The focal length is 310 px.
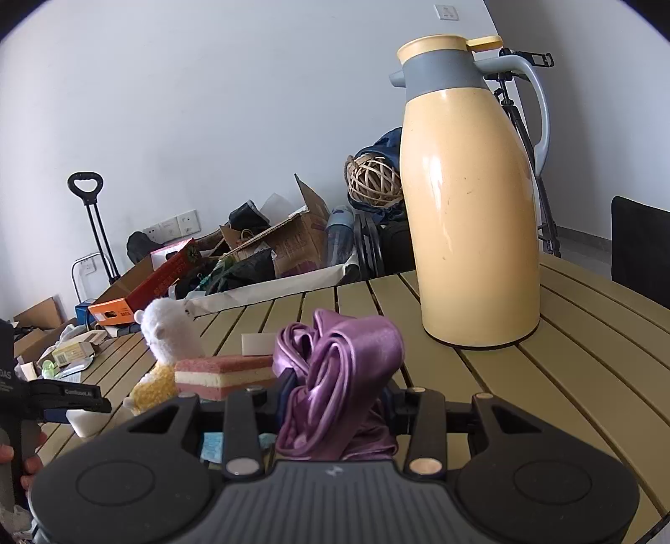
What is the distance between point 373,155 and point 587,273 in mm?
739

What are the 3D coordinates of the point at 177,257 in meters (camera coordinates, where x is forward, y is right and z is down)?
(0.807, -0.457, -0.127)

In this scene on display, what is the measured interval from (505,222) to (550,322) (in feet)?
0.47

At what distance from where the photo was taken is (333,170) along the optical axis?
1044mm

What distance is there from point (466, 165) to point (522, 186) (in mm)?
60

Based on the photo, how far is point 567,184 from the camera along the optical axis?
162.4 cm

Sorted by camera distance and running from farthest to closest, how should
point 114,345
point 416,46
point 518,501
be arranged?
point 114,345
point 416,46
point 518,501

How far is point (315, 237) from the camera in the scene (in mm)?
746

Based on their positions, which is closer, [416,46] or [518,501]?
[518,501]

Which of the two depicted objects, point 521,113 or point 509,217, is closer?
point 509,217

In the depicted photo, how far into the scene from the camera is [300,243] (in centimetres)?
73.1

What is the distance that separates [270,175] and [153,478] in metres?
1.13

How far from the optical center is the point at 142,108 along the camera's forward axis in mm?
911

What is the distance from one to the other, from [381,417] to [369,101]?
115.6 cm

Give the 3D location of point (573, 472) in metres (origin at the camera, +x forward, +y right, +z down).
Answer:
(0.044, 0.050, 0.036)

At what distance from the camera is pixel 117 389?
0.37 meters

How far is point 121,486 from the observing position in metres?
0.04

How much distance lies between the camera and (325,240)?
2.447ft

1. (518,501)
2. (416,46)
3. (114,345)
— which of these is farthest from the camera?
(114,345)

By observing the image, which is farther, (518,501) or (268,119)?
(268,119)

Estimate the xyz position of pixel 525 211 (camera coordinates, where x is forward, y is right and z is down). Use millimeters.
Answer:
(240, 174, -83)

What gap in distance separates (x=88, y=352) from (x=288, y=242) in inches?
21.79

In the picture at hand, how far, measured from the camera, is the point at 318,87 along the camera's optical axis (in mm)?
943
